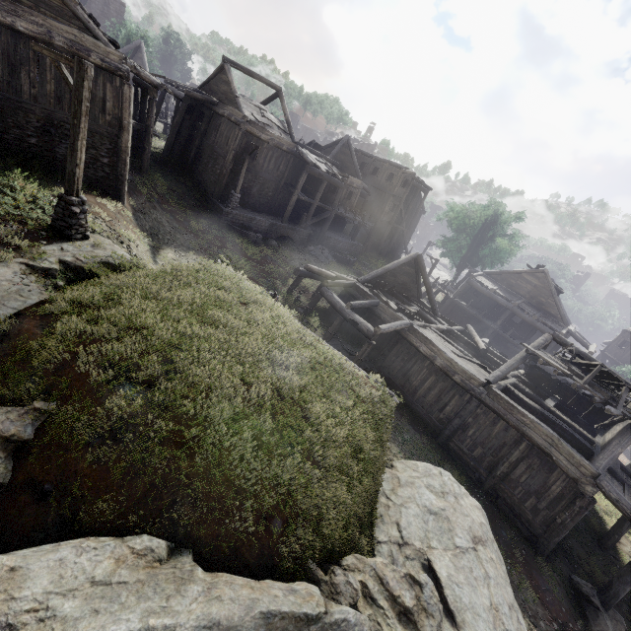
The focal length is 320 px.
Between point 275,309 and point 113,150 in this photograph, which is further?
point 113,150

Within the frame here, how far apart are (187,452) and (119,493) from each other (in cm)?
112

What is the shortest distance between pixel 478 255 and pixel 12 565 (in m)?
44.1

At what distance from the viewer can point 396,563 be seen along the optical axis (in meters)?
8.23

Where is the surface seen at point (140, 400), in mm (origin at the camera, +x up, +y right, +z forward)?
(-1563, -3207, 5781)

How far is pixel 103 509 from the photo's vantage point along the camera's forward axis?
16.2 ft

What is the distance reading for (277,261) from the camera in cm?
2342

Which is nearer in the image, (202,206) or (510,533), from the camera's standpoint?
(510,533)

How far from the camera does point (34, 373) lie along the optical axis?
587 cm

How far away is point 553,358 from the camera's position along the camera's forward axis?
15273 mm

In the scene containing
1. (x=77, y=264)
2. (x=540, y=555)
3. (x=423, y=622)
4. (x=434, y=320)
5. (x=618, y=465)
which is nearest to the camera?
(x=423, y=622)

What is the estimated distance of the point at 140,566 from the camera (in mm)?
4375

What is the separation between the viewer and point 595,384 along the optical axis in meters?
13.3

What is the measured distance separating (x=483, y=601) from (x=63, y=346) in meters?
11.4

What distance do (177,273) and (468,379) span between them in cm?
1295

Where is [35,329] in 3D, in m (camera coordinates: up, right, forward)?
(-0.29, -5.74, 6.46)

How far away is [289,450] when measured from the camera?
258 inches

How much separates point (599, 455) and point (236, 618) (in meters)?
14.2

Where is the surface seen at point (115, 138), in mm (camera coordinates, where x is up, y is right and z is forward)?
(7932, -8948, 14141)

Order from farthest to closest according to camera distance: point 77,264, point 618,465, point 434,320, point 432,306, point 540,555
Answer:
point 432,306 → point 434,320 → point 618,465 → point 540,555 → point 77,264

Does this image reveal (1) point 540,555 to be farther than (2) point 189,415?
Yes

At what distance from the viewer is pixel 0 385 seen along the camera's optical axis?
5.67m

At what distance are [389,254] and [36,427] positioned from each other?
41886mm
